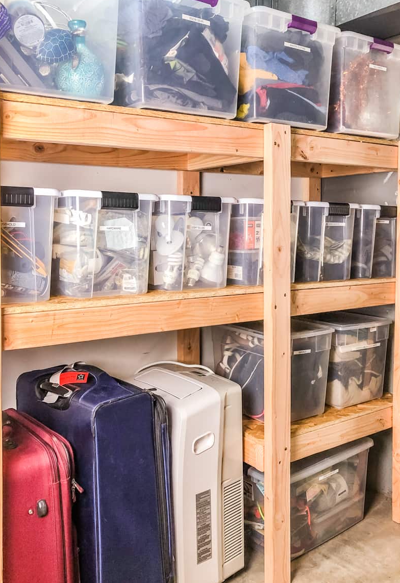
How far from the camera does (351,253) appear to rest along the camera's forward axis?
2.21m

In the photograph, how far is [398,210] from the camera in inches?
86.8

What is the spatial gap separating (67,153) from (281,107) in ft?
2.44

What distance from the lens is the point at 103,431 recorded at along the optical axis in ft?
4.98

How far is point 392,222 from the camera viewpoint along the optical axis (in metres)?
2.27

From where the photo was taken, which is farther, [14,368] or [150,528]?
[14,368]

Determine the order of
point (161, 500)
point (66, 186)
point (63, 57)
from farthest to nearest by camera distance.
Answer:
point (66, 186) → point (161, 500) → point (63, 57)

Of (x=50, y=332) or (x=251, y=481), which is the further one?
(x=251, y=481)

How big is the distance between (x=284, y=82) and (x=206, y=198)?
18.1 inches

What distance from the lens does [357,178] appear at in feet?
8.44

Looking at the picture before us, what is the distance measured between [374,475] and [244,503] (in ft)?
2.50

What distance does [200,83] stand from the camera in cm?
164

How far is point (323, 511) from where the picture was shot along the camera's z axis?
2113mm

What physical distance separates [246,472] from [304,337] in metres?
0.54

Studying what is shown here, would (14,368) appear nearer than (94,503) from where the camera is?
No

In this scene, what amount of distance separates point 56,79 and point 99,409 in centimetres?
86

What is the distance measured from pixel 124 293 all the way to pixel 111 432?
0.40 meters

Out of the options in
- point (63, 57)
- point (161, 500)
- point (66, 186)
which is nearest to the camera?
point (63, 57)

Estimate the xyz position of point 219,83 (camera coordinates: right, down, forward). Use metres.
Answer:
(0.06, -0.62, 1.68)

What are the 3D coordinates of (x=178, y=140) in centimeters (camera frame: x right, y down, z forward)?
(-6, -43, 160)

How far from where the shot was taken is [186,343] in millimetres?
2364

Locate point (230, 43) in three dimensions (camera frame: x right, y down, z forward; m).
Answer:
(0.09, -0.74, 1.70)

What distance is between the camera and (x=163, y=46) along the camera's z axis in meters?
1.56
